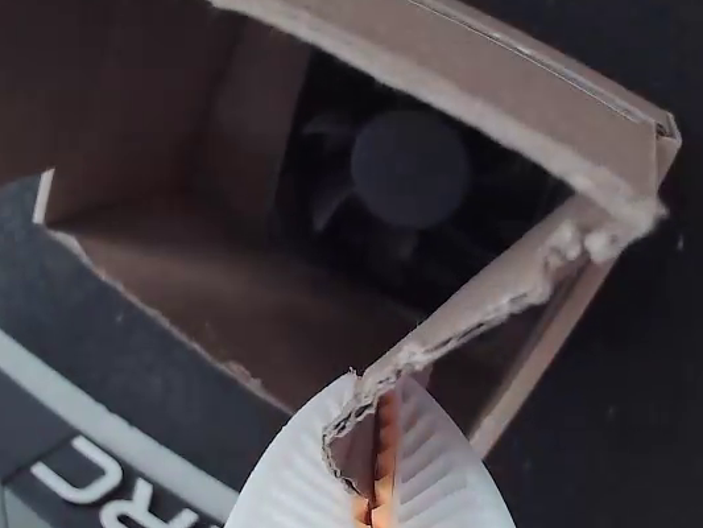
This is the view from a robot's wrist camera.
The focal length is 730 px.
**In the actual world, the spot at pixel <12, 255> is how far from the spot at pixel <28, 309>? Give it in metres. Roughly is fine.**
0.03 m

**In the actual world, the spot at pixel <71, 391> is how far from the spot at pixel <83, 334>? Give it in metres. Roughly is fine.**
0.04 m

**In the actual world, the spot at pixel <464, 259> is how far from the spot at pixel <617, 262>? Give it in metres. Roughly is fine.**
0.06 m

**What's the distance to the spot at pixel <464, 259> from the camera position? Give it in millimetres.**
267 mm

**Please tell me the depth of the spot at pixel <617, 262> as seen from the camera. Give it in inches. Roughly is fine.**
10 in

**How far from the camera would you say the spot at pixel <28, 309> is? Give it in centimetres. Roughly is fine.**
40 cm

